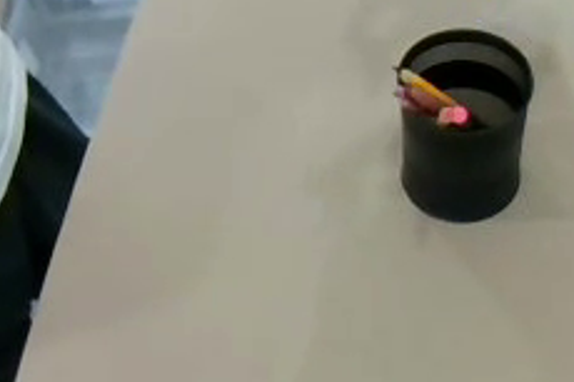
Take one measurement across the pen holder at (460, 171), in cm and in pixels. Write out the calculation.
Real span ≈ 12.3 cm
Edge pixels: (466, 31), (466, 220)
Span in the image = 220 − 31 = 189 px
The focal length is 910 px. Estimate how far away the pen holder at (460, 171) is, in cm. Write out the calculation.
Depth = focal length × real span / span in the image = 910 × 12.3 / 189 = 59.2 cm
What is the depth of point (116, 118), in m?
0.660
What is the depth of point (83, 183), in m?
0.635
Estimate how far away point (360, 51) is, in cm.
67.4
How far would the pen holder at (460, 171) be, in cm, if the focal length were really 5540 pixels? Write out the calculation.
Depth = focal length × real span / span in the image = 5540 × 12.3 / 189 = 360.5 cm
